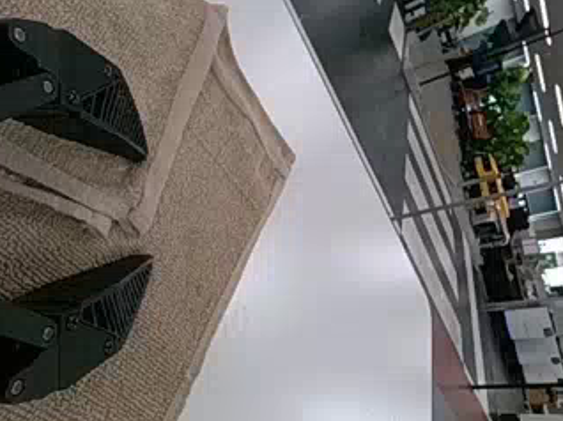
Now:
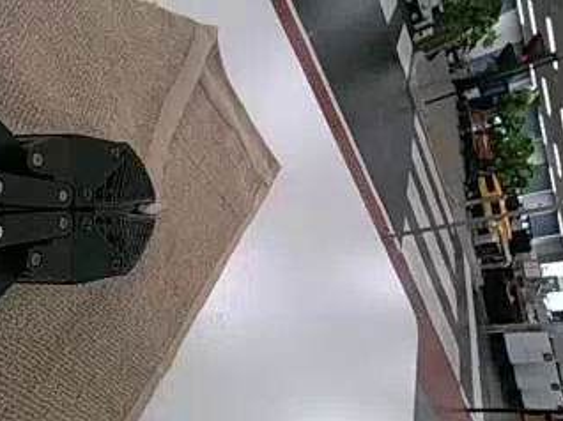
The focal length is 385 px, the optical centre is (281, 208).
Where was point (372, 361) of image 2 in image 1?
[391, 349]
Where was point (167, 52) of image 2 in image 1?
[175, 36]
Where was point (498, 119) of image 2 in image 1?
[492, 98]
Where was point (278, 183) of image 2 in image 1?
[294, 174]
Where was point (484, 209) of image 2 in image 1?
[481, 189]
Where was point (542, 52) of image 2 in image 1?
[536, 27]
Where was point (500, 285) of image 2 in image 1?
[499, 264]
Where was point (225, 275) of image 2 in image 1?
[246, 271]
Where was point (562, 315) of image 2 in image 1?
[560, 290]
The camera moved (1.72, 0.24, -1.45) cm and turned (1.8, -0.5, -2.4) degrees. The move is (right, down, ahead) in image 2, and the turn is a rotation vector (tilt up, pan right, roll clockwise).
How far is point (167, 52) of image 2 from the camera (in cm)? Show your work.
Match in image 1: (175, 36)
Lens distortion: small
Corrected for the turn = (175, 36) rotated by (-1.8, 0.5, 2.4) degrees = (187, 47)
Disparity in x = 187 - 167 = 20 px
Pixels from centre = 187 - 281 = -94 px
Depth = (focal length · move right - pixels from centre · move ahead) / disparity = (385 · 1.72 - (-94) · (-1.45)) / 20 = (662.2 - 136.3) / 20 = 525.9 / 20 = 26.3 cm
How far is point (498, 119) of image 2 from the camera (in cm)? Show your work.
Match in image 1: (492, 98)
Lens distortion: small
Corrected for the turn = (492, 98) rotated by (-1.8, 0.5, 2.4) degrees = (499, 119)
Disparity in x = 499 - 498 = 1 px, too small to triangulate
Depth ≈ 1105.8 cm
